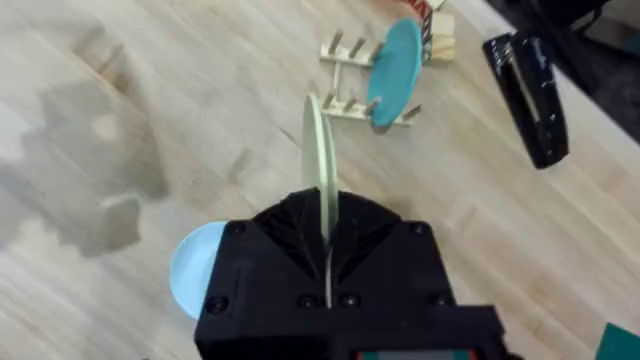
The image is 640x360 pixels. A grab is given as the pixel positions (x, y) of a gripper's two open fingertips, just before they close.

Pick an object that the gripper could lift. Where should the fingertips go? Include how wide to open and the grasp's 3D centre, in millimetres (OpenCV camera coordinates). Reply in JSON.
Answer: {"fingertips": [[381, 39], [429, 65]], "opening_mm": 57, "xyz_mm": [84, -127, 381]}

